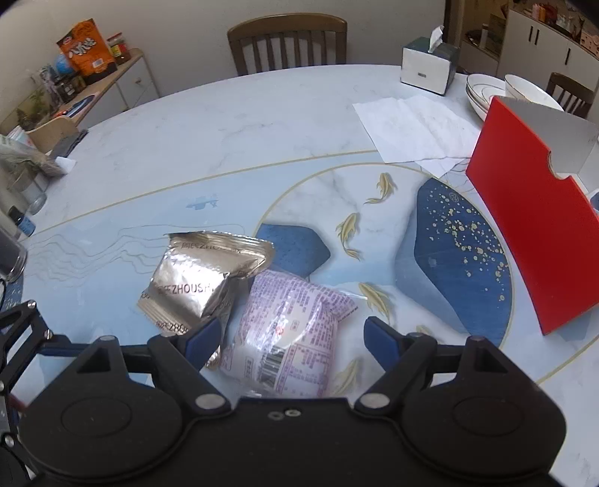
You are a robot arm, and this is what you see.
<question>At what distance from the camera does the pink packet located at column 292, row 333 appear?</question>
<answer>16.1 centimeters</answer>
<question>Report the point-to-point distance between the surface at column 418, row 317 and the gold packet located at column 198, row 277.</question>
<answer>16.7 centimeters</answer>
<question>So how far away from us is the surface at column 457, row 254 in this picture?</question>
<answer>22.3 centimeters</answer>
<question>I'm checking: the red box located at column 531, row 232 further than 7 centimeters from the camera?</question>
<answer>yes</answer>
